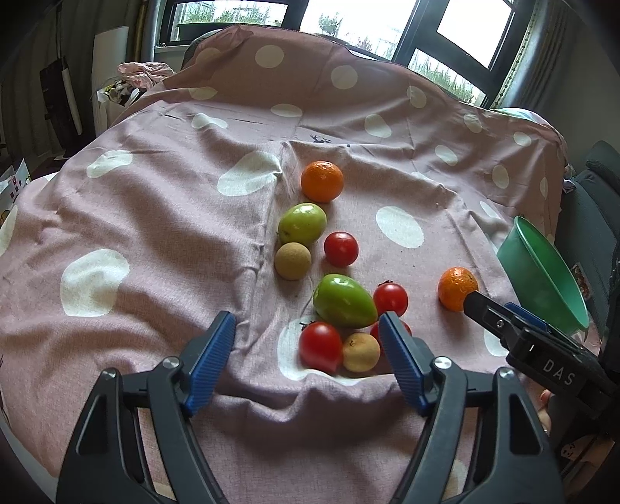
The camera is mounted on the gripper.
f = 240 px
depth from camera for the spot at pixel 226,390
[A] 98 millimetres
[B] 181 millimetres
[A] 98 millimetres
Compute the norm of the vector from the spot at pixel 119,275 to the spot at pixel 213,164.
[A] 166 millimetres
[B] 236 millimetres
[A] 166 millimetres
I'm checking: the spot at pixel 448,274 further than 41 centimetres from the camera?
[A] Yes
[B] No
[B] No
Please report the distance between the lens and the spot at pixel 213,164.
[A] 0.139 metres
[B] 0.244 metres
[B] 0.244 metres
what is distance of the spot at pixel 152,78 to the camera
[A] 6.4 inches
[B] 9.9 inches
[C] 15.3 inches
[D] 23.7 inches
[C] 15.3 inches
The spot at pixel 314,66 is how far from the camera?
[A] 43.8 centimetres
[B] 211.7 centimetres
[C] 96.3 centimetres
[A] 43.8 centimetres
